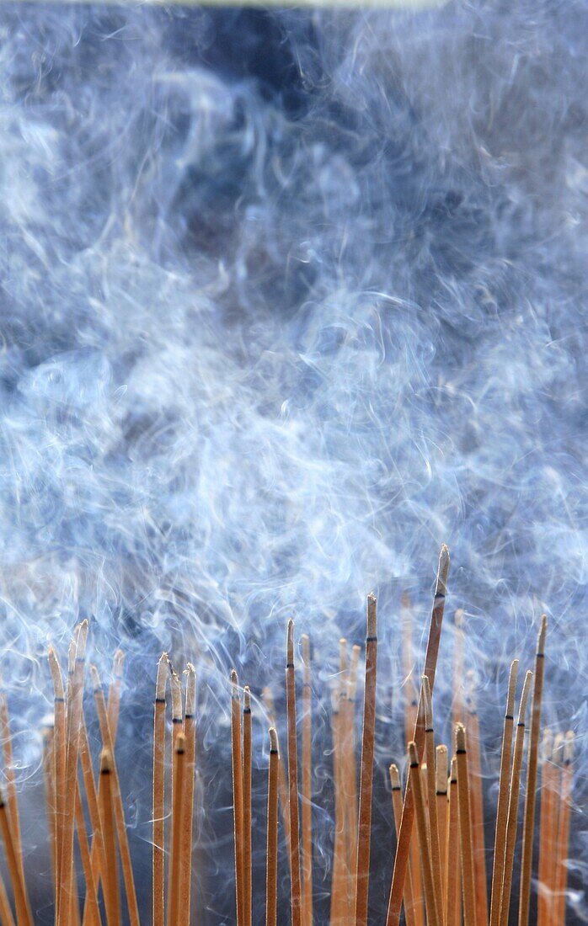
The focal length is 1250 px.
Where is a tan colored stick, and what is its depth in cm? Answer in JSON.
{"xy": [442, 812], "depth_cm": 40.1}
